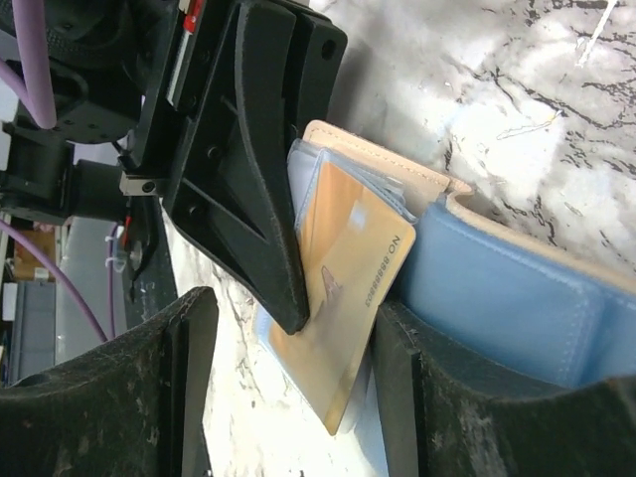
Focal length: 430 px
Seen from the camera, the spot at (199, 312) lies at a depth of 4.7 in.
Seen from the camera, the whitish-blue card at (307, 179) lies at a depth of 6.7 in.
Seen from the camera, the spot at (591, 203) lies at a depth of 4.8 in.
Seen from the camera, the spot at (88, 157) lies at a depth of 19.1 in.
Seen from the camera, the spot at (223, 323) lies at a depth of 11.6 in.
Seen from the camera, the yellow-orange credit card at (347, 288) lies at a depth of 6.1 in.
